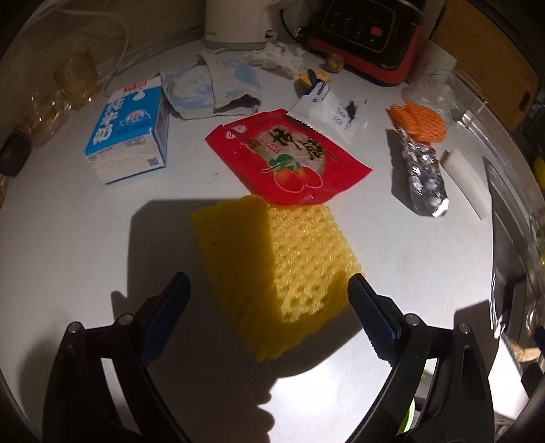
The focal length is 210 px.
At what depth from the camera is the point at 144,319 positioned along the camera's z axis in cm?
6.7

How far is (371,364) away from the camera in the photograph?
0.350 feet

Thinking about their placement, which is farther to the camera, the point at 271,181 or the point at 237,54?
the point at 237,54

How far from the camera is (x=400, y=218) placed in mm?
158

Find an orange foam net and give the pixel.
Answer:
(419, 121)

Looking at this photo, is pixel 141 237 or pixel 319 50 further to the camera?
pixel 319 50

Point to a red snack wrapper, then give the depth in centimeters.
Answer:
(286, 159), 14.9 centimeters

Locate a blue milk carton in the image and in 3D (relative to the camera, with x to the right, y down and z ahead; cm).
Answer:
(129, 133), at (-9.9, -6.4, 11.7)

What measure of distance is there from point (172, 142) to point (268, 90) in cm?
13.3

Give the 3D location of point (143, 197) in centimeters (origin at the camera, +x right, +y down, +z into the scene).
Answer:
(-9.7, -2.0, 14.3)

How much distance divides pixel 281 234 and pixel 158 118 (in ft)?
0.428

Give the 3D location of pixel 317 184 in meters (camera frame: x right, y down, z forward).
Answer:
(0.035, -0.027, 0.143)

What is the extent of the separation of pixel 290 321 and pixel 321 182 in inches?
3.78

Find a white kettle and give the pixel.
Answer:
(238, 24)

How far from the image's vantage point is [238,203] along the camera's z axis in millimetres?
131

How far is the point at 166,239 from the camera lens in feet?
0.431

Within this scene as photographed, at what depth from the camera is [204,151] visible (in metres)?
0.167

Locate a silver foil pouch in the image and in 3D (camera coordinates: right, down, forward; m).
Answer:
(422,170), at (0.169, -0.057, 0.179)

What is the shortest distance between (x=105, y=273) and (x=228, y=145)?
13.8 centimetres

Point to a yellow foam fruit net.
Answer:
(282,266)

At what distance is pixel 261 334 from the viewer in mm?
101

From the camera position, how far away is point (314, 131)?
0.176 metres
